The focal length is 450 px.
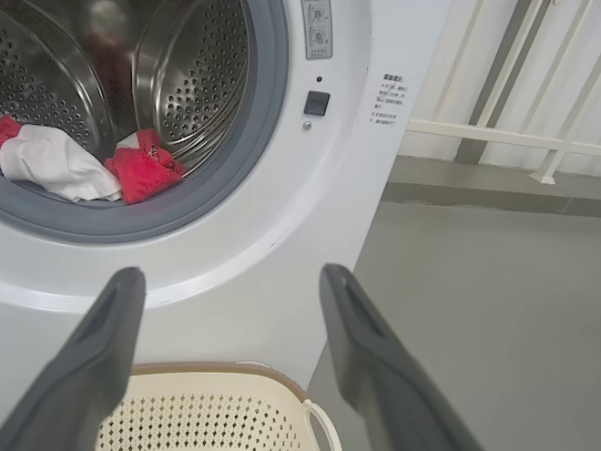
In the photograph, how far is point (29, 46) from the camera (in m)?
0.633

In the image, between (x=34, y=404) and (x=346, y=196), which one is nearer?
(x=34, y=404)

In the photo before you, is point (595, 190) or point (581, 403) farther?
point (595, 190)

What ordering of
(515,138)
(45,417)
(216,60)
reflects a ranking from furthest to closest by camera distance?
1. (515,138)
2. (216,60)
3. (45,417)

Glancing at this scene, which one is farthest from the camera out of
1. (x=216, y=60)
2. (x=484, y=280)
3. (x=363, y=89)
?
(x=484, y=280)

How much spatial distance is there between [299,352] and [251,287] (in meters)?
0.143

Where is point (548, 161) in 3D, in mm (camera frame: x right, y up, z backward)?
(966, 247, -1902)

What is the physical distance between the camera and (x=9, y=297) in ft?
1.357

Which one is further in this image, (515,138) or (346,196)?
(515,138)

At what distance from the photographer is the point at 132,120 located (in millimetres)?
720

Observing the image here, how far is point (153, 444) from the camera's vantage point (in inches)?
21.87

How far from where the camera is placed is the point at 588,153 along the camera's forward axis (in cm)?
192.7

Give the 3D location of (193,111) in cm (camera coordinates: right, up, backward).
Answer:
(-18.4, 19.6, -75.4)

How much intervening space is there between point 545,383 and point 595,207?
121.8 cm

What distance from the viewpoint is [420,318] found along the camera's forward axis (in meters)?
1.007

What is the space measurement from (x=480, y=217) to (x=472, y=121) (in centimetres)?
39.8

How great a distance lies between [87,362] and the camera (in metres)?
0.072

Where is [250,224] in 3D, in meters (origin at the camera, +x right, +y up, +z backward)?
(-0.054, 0.000, -0.482)

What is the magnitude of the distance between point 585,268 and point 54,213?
1.504m

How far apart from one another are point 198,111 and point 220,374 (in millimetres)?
444

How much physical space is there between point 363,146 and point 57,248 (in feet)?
1.076

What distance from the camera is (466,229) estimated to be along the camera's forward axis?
4.925 feet

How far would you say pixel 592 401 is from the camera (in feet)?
2.978
